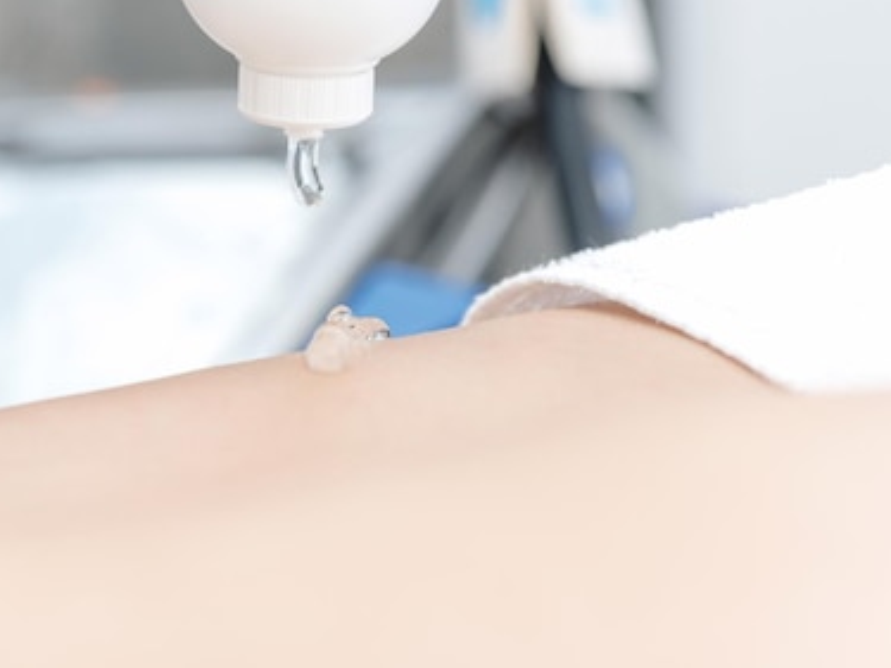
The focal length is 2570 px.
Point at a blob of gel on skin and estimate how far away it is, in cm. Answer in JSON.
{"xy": [343, 341], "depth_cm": 60.2}
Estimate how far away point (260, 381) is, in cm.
59.3
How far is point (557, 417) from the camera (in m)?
0.57
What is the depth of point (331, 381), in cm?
59.2
